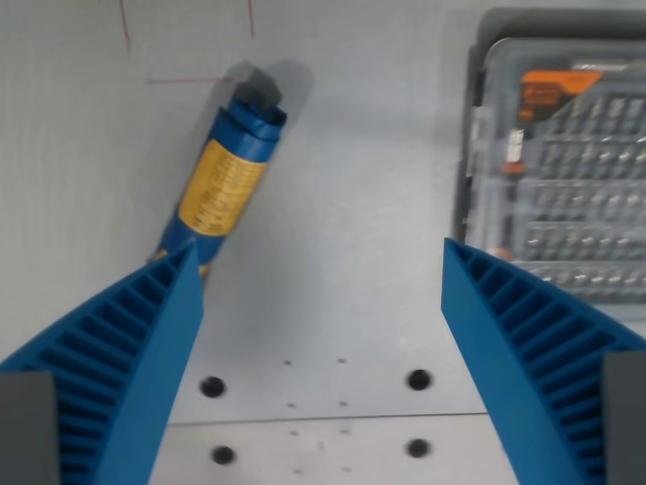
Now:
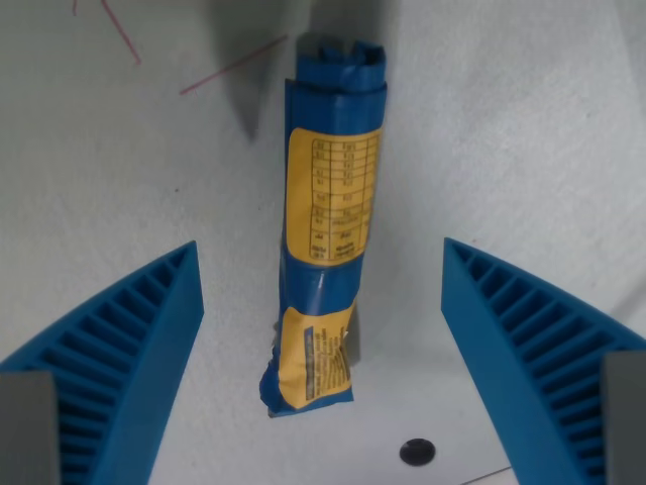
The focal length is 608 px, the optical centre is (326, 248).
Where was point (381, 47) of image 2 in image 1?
[285, 115]
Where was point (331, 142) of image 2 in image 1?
[232, 159]
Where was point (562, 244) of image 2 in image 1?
[356, 280]
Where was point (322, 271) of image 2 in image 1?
[195, 235]
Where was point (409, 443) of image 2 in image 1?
[208, 379]
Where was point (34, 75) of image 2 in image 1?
[53, 28]
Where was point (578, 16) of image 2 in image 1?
[410, 147]
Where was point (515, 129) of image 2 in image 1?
[351, 197]
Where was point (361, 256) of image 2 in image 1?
[225, 236]
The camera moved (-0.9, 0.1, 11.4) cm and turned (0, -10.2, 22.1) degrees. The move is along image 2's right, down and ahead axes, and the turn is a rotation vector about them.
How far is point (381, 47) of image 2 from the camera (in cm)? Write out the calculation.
In image 1: (285, 115)
Lens distortion: small
With the camera's turn undone = (285, 115) rotated by (0, 10.2, -22.1) degrees = (344, 120)
Disparity in y = 120 - 47 = 73 px
Pixels from centre = 120 - 248 = -128 px
Depth = (focal length * move down - pixels from centre * move ahead) / disparity = (608 * 0.1 - (-128) * 11.4) / 73 = (60.8 - (-1459.2)) / 73 = 1520 / 73 = 20.8 cm
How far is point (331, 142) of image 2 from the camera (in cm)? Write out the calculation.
In image 1: (232, 159)
Lens distortion: small
With the camera's turn undone = (232, 159) rotated by (0, 10.2, -22.1) degrees = (312, 181)
Disparity in y = 181 - 142 = 39 px
Pixels from centre = 181 - 248 = -67 px
Depth = (focal length * move down - pixels from centre * move ahead) / disparity = (608 * 0.1 - (-67) * 11.4) / 39 = (60.8 - (-763.8)) / 39 = 824.6 / 39 = 21.1 cm
